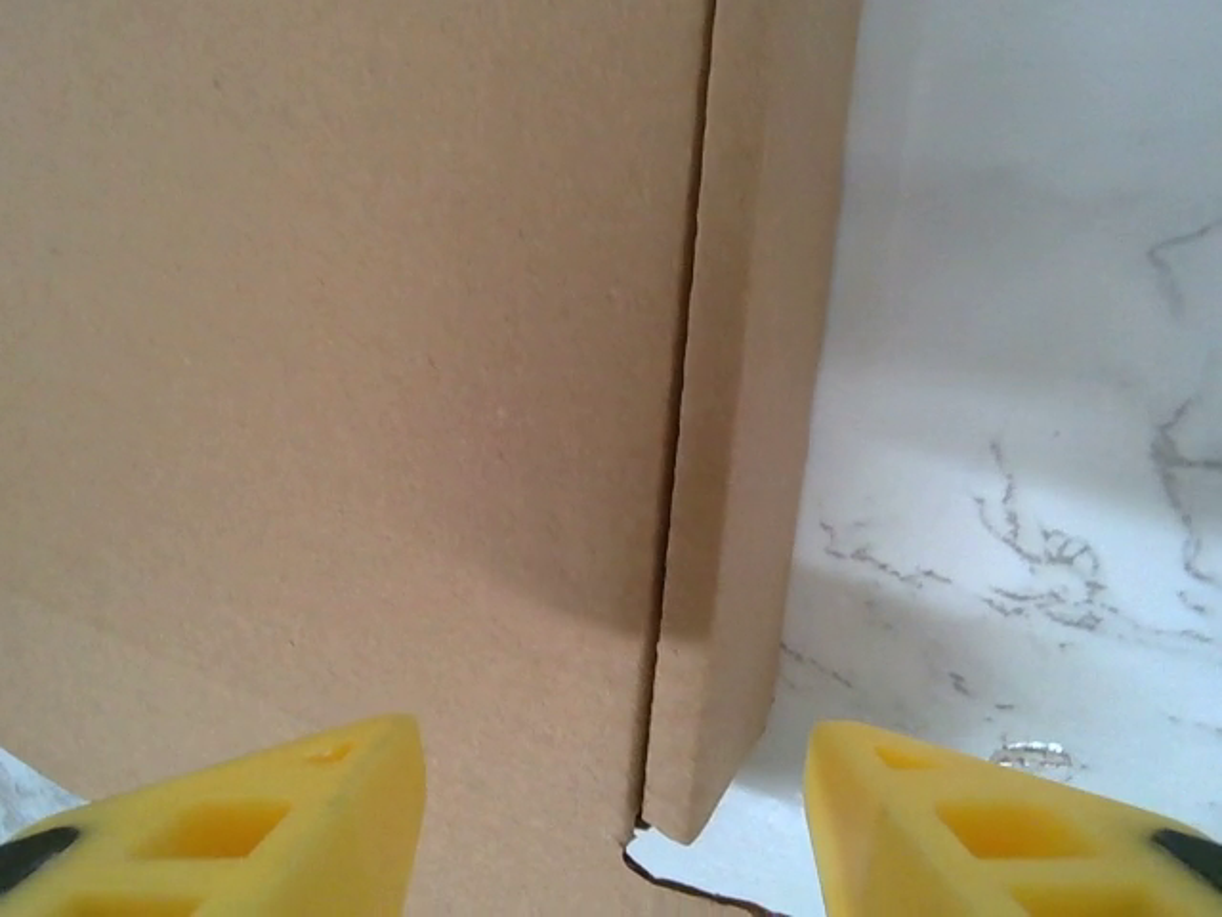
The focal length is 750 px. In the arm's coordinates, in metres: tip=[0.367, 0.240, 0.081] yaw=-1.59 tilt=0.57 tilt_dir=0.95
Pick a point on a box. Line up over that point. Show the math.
Box: at (413, 314)
Where the gripper would land: (678, 696)
Offset right in the picture ≈ -0.045 m
Offset up in the picture ≈ 0.056 m
Picture right, in the arm's axes = (cos(yaw), sin(yaw)) = (cos(-1.59), sin(-1.59)) = (-0.019, -1.000)
Picture up, in the arm's axes = (-sin(yaw), cos(yaw)) = (1.000, -0.019)
Move = offset right * picture right + offset up * picture up = -0.045 * (-0.019, -1.000) + 0.056 * (1.000, -0.019) = (0.057, 0.044) m
Target = tip + move = (0.367, 0.240) + (0.057, 0.044) = (0.424, 0.284) m
Length of the move = sqrt(0.057^2 + 0.044^2) = 0.072 m
Already lined up (within 0.02 m)? 0.072 >= 0.02, so no
